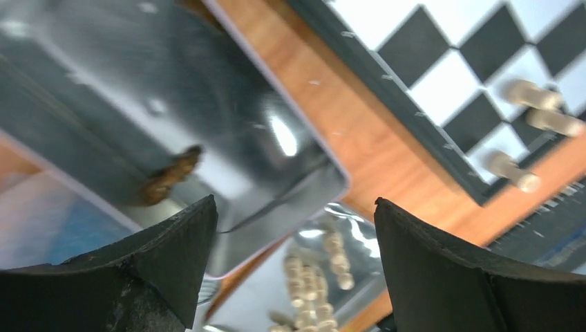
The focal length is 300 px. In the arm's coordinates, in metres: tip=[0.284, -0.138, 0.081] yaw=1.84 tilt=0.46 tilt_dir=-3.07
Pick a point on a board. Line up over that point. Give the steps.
Board: pixel (436, 52)
Going straight down, the gripper lands at: (286, 150)
Offset right in the image ≈ 0.088 m
Offset up in the image ≈ 0.069 m
Image right, in the arm's axes = (cos(yaw), sin(yaw)) = (cos(1.84), sin(1.84)) = (-0.266, 0.964)
Image up, in the arm's axes = (-sin(yaw), cos(yaw)) = (-0.964, -0.266)
Move = offset right × image right + offset up × image up = 0.088 × (-0.266, 0.964) + 0.069 × (-0.964, -0.266) = (-0.090, 0.066) m
Target = tip + move = (0.284, -0.138) + (-0.090, 0.066) = (0.194, -0.072) m
Length of the move = √((-0.090)² + 0.066²) = 0.112 m
Lined up already (within 0.02 m)? 0.112 ≥ 0.02, so no
